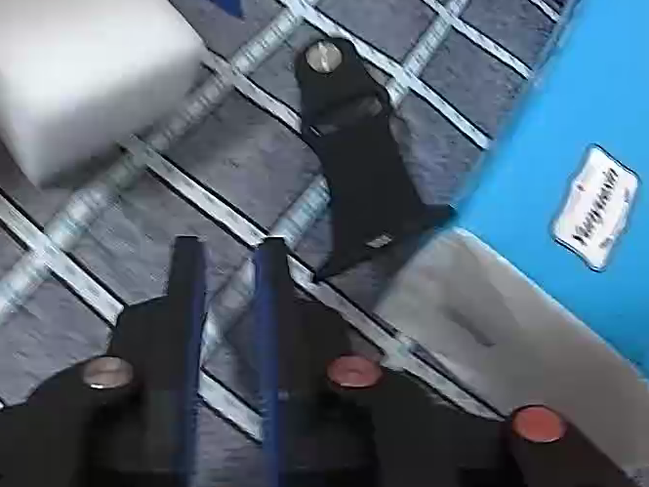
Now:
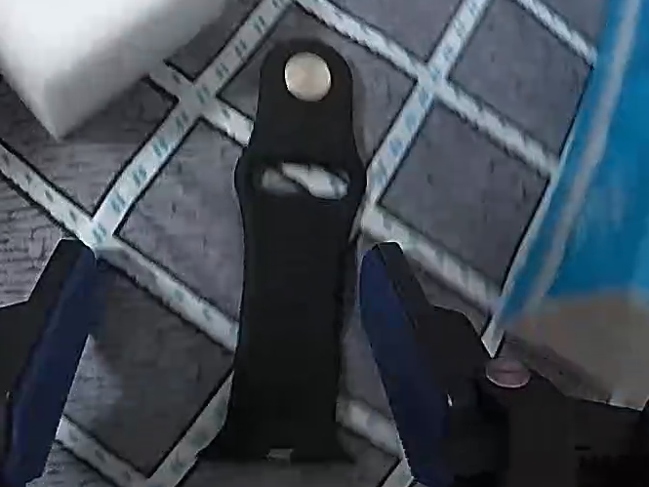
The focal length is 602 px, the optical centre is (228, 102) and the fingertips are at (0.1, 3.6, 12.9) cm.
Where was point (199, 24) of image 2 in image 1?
[168, 98]
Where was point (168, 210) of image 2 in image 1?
[114, 235]
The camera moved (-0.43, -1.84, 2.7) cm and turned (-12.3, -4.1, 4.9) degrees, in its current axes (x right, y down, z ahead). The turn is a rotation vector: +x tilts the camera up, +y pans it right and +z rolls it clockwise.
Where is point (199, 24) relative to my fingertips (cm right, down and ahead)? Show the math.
Same point in image 1: (168, 98)
Lens distortion: small
With the camera's turn undone = (168, 98) rotated by (12.3, 4.1, -4.9) degrees = (205, -30)
Parallax in y = -30 - 24 = -54 px
Pixels from centre = -30 - 102 = -132 px
Depth = (focal length × move down - pixels from centre × move ahead) / parallax = (602 × (-1.84) - (-132) × 2.7) / (-54) = (-1107.68 - (-356.4)) / (-54) = -751.28 / (-54) = 13.9 cm
Right of the camera = (x - centre x) × depth / focal length = (199 - 228) × 13.9 / 602 = -0.7 cm
Down from the camera = (y - centre y) × depth / focal length = (24 - 102) × 13.9 / 602 = -1.8 cm
From the fingertips = (right, down, depth) - fingertips = (-0.7, -1.8, 13.9) - (0.1, 3.6, 12.9) = (-0.8, -5.4, 1.0) cm
Would the fingertips close on that exact spot? no
